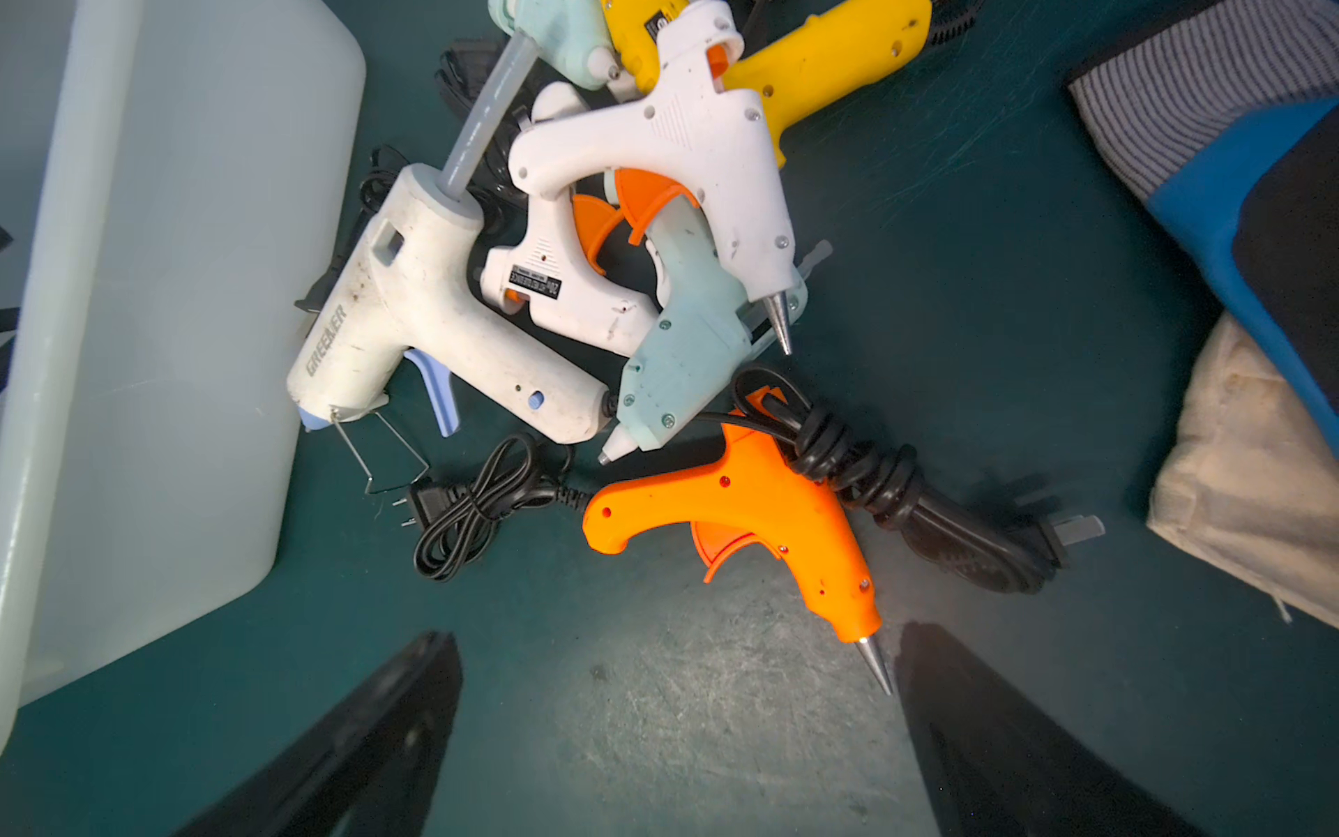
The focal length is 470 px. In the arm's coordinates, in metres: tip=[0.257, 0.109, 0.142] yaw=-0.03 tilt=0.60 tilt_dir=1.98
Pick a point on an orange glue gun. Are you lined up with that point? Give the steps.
Orange glue gun: at (747, 508)
Going straight down, the gripper lands at: (746, 539)
Error right in the image ≈ 0.002 m
Error up in the image ≈ 0.013 m
Image right, in the arm's axes = (cos(yaw), sin(yaw)) = (cos(-0.03), sin(-0.03)) = (1.000, -0.030)
Image up, in the arm's axes = (-sin(yaw), cos(yaw)) = (0.030, 1.000)
Move = error right * image right + error up * image up = 0.002 * (1.000, -0.030) + 0.013 * (0.030, 1.000) = (0.002, 0.013) m
New position = tip + move = (0.257, 0.109) + (0.002, 0.013) = (0.259, 0.122) m
Length of the move = sqrt(0.002^2 + 0.013^2) = 0.013 m
Lined up (within 0.02 m)? 0.013 < 0.02, so yes
